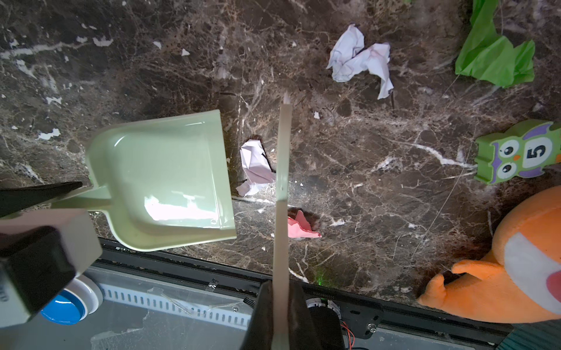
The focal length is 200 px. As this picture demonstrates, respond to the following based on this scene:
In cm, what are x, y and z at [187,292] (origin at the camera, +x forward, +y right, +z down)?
(32.4, -14.9, 17.0)

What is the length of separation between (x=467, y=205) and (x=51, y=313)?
24.24 inches

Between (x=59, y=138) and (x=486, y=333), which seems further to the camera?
(x=486, y=333)

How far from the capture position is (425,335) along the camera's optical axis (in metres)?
0.331

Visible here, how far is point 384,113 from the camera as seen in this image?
0.694 ft

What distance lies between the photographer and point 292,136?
0.742ft

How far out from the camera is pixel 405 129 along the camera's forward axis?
0.216 m

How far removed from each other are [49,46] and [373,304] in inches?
20.08

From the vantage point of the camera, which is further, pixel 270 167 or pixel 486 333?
pixel 486 333

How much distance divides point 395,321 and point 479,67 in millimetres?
344

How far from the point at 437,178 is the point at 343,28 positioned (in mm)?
189

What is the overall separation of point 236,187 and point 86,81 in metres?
0.197

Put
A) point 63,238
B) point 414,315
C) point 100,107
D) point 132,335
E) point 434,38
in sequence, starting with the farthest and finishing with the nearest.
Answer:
point 132,335 → point 414,315 → point 100,107 → point 434,38 → point 63,238

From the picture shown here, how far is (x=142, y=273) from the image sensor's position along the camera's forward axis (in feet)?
1.043

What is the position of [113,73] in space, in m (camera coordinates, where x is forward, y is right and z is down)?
(0.213, -0.178, -0.110)

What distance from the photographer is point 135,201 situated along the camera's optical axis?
0.696 feet

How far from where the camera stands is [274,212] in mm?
264

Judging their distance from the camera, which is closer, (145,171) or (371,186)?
(145,171)

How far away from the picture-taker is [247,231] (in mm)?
278

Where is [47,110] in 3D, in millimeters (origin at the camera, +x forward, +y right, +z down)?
(232, -271, -79)

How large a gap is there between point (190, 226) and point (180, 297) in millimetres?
176

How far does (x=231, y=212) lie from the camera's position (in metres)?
0.230

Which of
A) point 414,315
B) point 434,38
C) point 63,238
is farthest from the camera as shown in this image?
point 414,315
